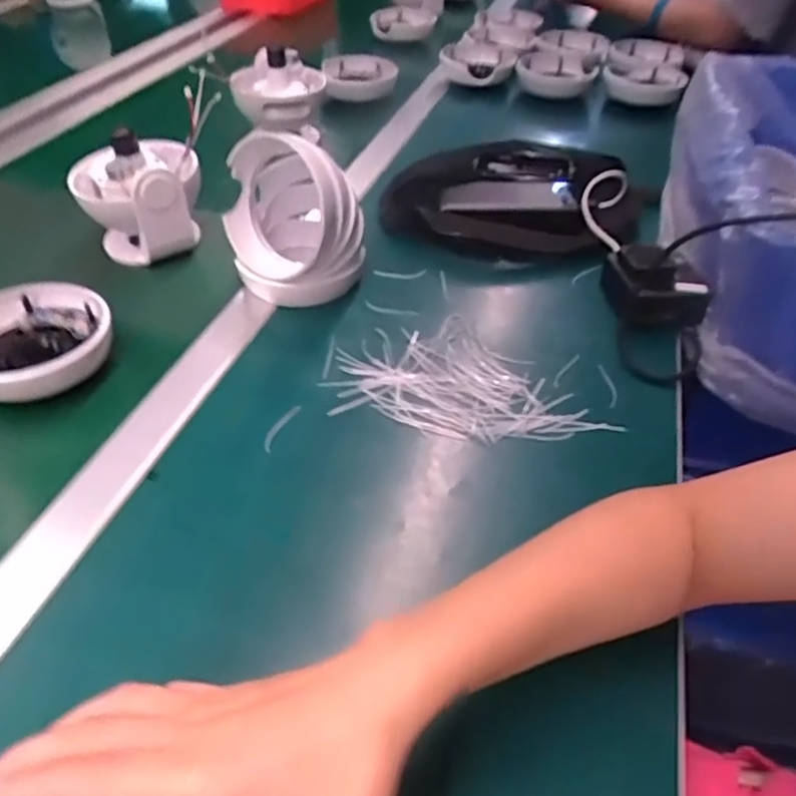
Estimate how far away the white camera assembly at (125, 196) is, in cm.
63.6
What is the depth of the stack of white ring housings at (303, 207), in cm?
58.2
